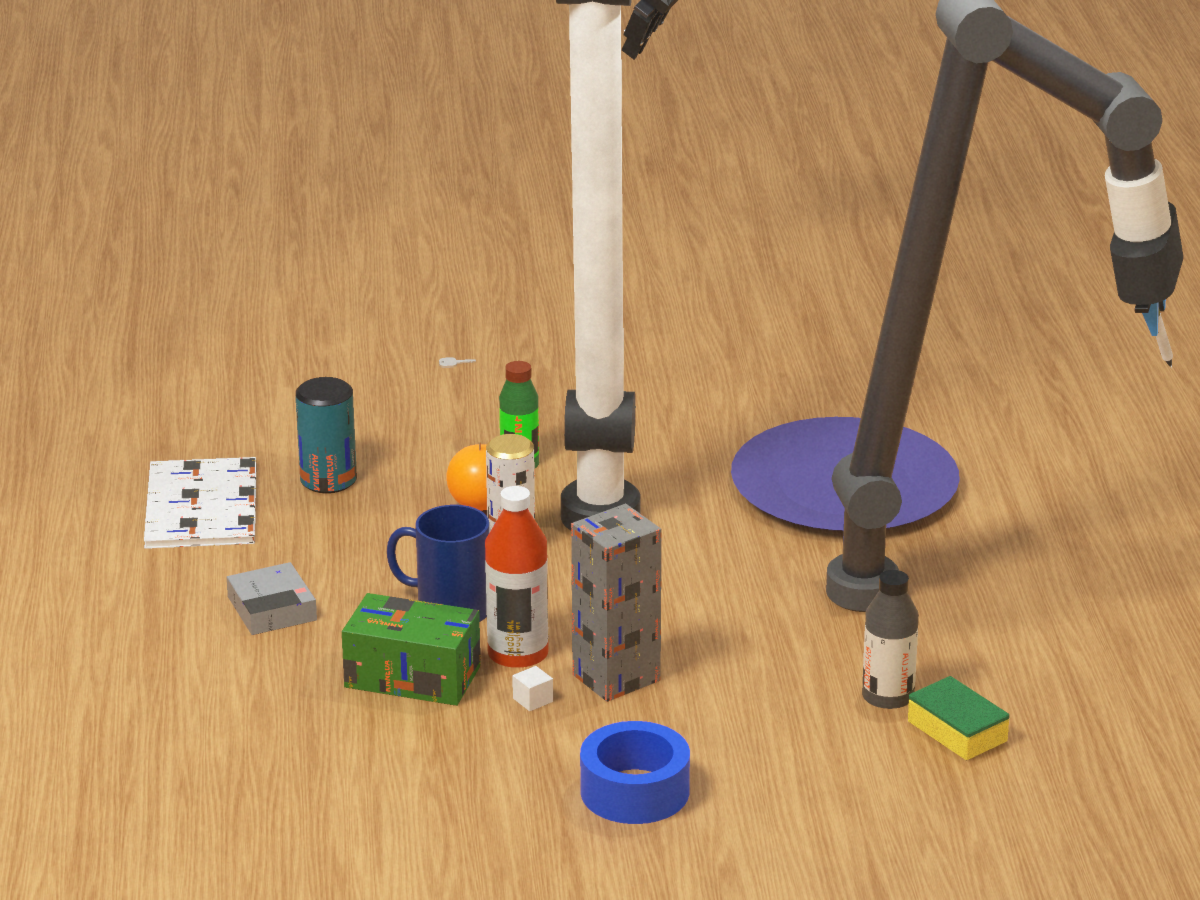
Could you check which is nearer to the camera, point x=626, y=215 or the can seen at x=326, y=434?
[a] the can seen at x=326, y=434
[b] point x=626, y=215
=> a
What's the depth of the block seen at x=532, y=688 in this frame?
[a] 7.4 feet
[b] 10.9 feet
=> b
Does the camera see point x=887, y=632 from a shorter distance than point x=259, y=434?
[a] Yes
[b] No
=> a
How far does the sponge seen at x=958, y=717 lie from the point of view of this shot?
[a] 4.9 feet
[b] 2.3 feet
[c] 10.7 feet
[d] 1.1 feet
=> c
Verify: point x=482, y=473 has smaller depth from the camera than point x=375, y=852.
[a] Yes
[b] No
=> b
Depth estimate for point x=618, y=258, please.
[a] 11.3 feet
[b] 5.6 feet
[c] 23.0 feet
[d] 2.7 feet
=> a
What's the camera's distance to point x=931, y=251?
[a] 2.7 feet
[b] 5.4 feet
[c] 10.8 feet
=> c
